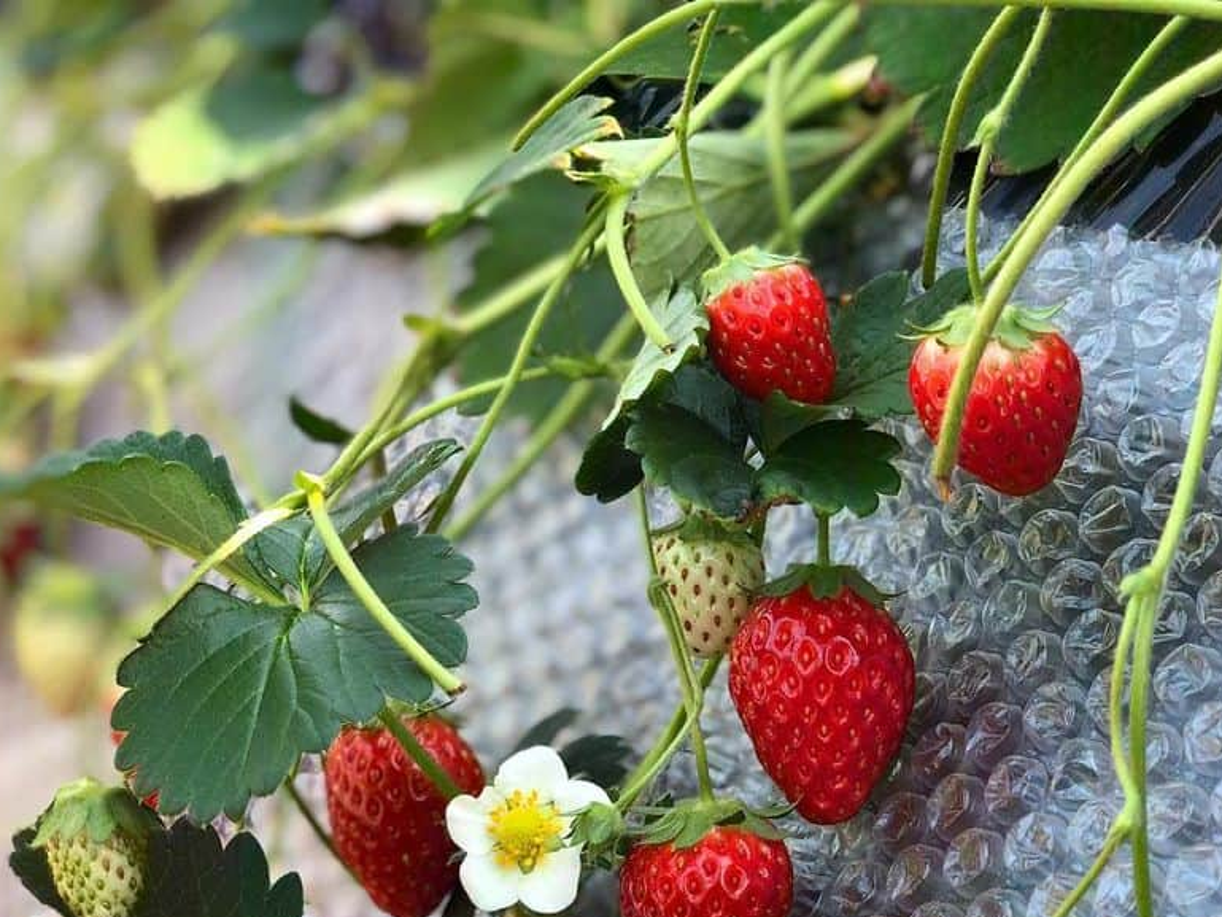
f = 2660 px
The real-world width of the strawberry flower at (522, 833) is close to 2.9 cm.
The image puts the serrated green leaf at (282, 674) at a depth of 44.1 cm.
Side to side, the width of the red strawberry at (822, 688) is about 3.0 cm.
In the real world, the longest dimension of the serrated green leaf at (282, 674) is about 6.7 cm.
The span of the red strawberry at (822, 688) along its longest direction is 4.2 cm.
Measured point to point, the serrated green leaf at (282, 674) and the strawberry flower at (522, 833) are 4.9 cm apart.
